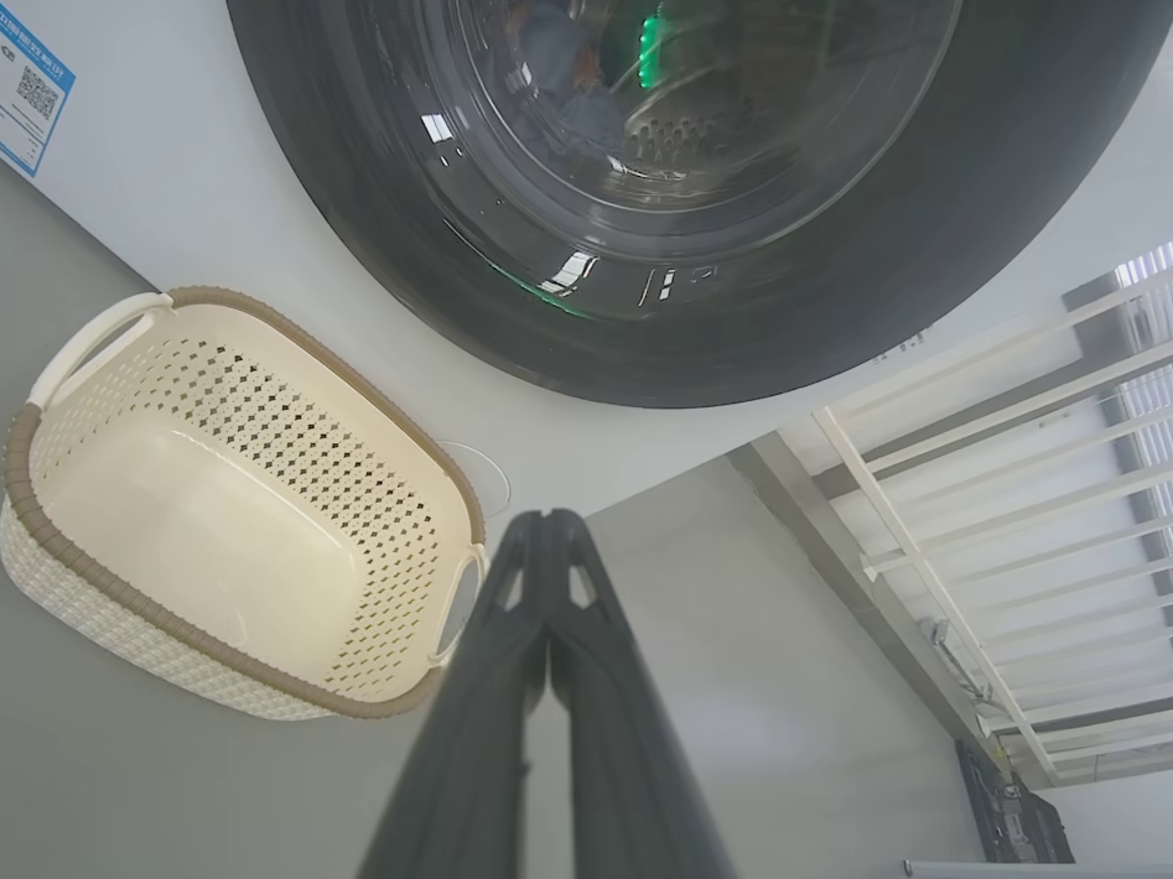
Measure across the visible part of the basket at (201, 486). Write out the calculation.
Physical size ≈ 28.3 cm
Opposite edges: (33, 386), (443, 629)
Size in the image = √((443 - 33)² + (629 - 386)²) = 477 px
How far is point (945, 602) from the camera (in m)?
1.68
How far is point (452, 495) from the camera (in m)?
0.50
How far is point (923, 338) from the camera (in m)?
0.41
